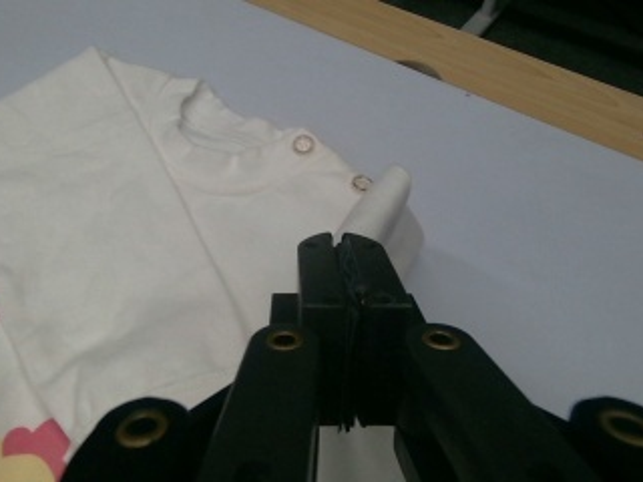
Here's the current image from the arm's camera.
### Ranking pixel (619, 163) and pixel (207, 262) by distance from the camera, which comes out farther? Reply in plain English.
I think pixel (619, 163).

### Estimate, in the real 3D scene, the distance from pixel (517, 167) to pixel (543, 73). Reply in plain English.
131 mm

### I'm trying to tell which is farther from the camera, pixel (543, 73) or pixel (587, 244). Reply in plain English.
That would be pixel (543, 73).

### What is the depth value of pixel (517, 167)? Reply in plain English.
Pixel (517, 167) sits about 264 mm away.

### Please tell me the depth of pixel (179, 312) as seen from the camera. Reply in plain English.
Looks like 197 mm.

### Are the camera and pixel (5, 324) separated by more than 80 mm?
yes

